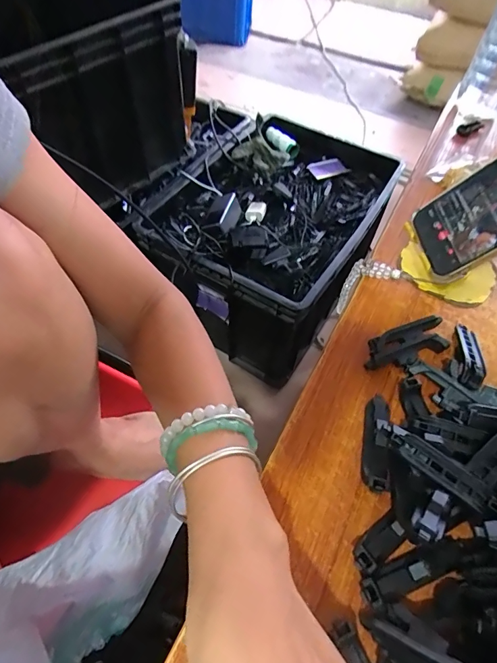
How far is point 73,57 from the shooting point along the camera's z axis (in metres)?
0.63

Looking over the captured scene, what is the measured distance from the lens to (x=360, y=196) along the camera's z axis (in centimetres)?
101.9

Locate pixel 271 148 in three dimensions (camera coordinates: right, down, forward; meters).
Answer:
(0.060, -0.481, 1.075)

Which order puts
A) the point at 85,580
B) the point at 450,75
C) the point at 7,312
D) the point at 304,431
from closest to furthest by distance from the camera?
the point at 7,312
the point at 304,431
the point at 85,580
the point at 450,75

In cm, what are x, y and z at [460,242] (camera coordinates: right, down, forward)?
(18.4, -7.7, 35.3)

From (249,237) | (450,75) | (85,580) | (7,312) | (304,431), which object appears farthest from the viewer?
(450,75)

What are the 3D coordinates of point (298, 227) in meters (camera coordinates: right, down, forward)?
(0.117, -0.243, 0.950)

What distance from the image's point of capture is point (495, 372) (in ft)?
1.14

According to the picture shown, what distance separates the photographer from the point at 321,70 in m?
2.07

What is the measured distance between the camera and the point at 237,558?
201 millimetres

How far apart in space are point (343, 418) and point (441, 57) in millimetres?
2053

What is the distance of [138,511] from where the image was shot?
1.218 feet

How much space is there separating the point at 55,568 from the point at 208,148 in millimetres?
1026

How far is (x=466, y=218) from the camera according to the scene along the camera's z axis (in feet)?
1.18

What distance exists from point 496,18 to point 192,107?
664 millimetres

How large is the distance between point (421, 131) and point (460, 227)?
5.185 feet

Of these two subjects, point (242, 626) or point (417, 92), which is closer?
point (242, 626)

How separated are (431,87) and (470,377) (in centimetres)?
191.6

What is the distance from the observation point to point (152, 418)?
49.2 centimetres

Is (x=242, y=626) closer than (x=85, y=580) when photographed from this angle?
Yes

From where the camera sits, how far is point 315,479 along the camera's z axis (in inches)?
11.20

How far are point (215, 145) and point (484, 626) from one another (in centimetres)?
111.8
